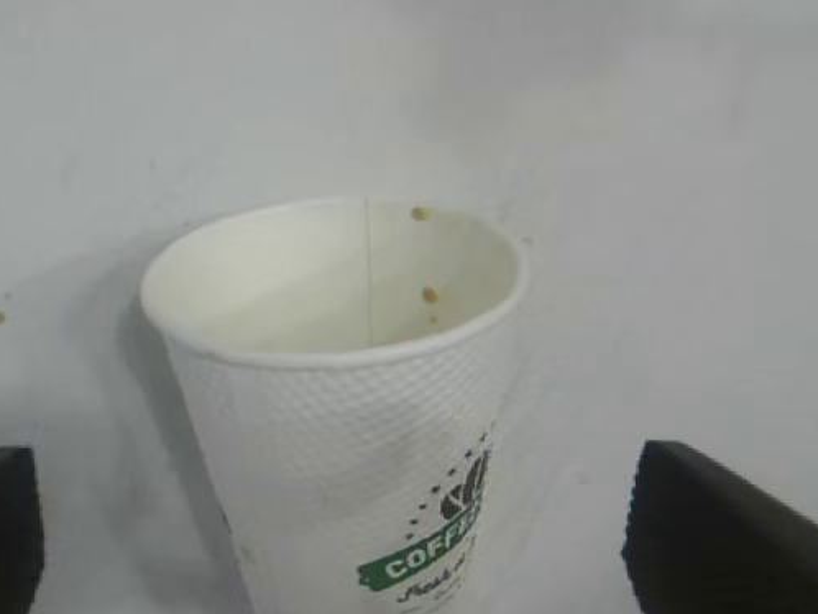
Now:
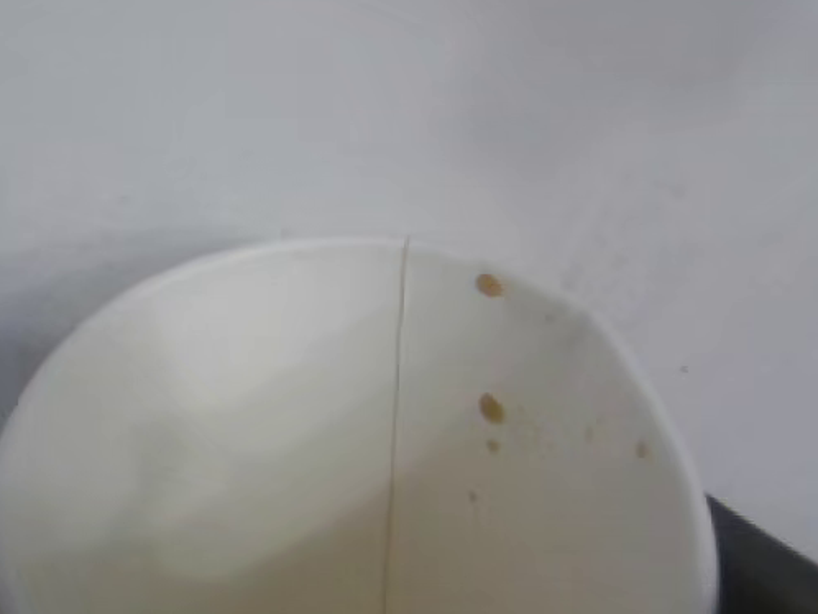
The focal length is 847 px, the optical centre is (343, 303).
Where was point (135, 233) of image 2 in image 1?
[173, 193]
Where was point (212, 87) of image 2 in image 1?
[226, 76]
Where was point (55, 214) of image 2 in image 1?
[112, 180]
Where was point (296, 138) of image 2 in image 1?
[291, 112]
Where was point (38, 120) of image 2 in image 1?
[99, 108]
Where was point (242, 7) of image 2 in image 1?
[245, 14]
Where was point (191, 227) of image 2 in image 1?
[215, 185]
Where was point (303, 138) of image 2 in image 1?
[296, 112]
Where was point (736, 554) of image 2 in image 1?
on the gripper
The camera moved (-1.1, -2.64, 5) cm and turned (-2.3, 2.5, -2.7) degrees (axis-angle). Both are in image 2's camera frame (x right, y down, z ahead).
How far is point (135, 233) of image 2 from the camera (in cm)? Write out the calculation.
In image 1: (173, 193)
Lens distortion: small
Without the rotation = (173, 193) rotated by (2.3, -2.5, 2.7) degrees = (139, 148)
Parallax in y = 148 − 233 = -85 px
Pixels from centre = 148 − 303 = -155 px
Depth = (focal length × move down − pixels from centre × move ahead) / parallax = (847 × (-2.64) − (-155) × 5) / (-85) = (-2236.08 − (-775)) / (-85) = -1461.08 / (-85) = 17.2 cm
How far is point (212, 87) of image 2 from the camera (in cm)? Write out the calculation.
In image 1: (226, 76)
Lens distortion: small
Without the rotation = (226, 76) rotated by (2.3, -2.5, 2.7) degrees = (198, 31)
Parallax in y = 31 − 87 = -56 px
Pixels from centre = 31 − 303 = -272 px
Depth = (focal length × move down − pixels from centre × move ahead) / parallax = (847 × (-2.64) − (-272) × 5) / (-56) = (-2236.08 − (-1360)) / (-56) = -876.08 / (-56) = 15.6 cm
